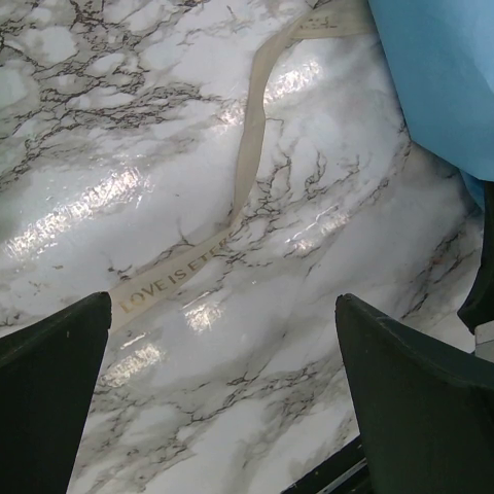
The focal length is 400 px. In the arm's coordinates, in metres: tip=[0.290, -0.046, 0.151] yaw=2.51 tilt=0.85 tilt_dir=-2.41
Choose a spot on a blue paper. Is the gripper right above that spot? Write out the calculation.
Blue paper: pixel (477, 66)
Spot straight below the gripper: (185, 270)
Error right in the image ≈ 0.167 m
Error up in the image ≈ 0.126 m
Image right, in the arm's axes = (cos(yaw), sin(yaw)) = (cos(2.51), sin(2.51)) = (-0.807, 0.590)
Image up, in the arm's axes = (-sin(yaw), cos(yaw)) = (-0.590, -0.807)
Move = error right · image right + error up · image up = 0.167 · (-0.807, 0.590) + 0.126 · (-0.590, -0.807) = (-0.209, -0.003) m
Goal = tip + move = (0.290, -0.046) + (-0.209, -0.003) = (0.081, -0.049) m
Distance to move = √((-0.209)² + (-0.003)²) = 0.209 m
Lined up (within 0.02 m)? 0.209 ≥ 0.02, so no
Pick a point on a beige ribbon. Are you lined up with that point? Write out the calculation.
Beige ribbon: pixel (342, 18)
Spot straight below the gripper: (185, 270)
Error right in the image ≈ 0.114 m
Error up in the image ≈ 0.183 m
Image right, in the arm's axes = (cos(yaw), sin(yaw)) = (cos(2.51), sin(2.51)) = (-0.807, 0.590)
Image up, in the arm's axes = (-sin(yaw), cos(yaw)) = (-0.590, -0.807)
Move = error right · image right + error up · image up = 0.114 · (-0.807, 0.590) + 0.183 · (-0.590, -0.807) = (-0.200, -0.080) m
Goal = tip + move = (0.290, -0.046) + (-0.200, -0.080) = (0.090, -0.126) m
Distance to move = √((-0.200)² + (-0.080)²) = 0.215 m
Lined up (within 0.02 m)? 0.215 ≥ 0.02, so no
